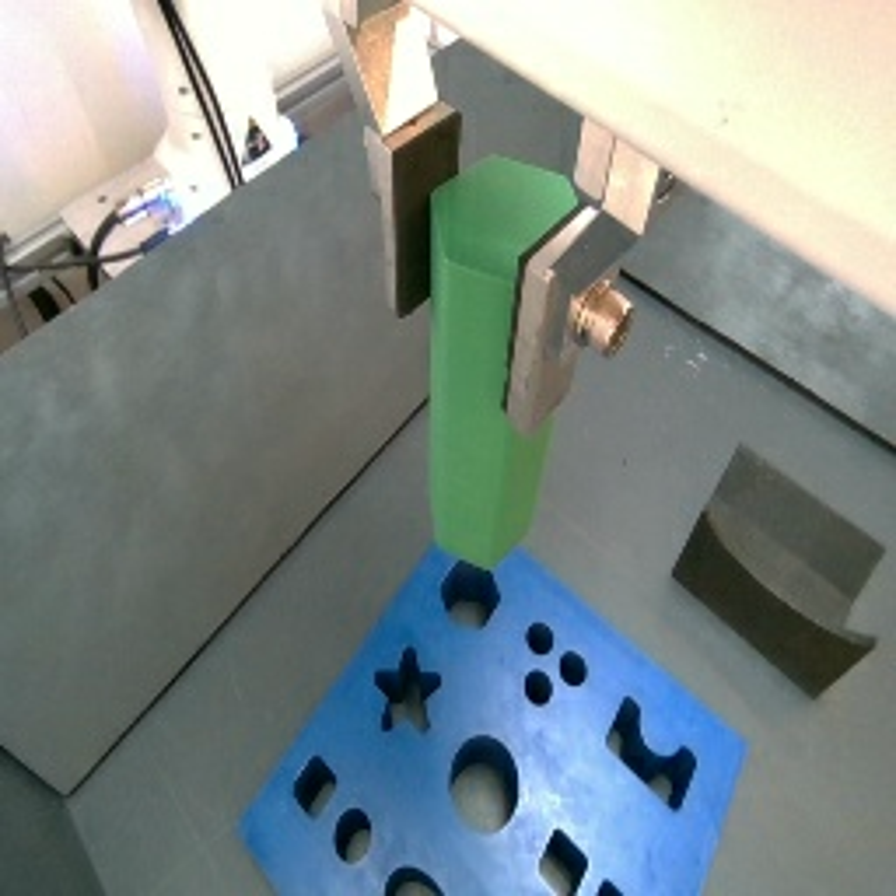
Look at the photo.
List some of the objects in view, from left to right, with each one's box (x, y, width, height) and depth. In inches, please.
blue board with holes: [242, 550, 504, 346]; 13.9 in
dark gray curved block: [672, 448, 210, 248]; 17.9 in

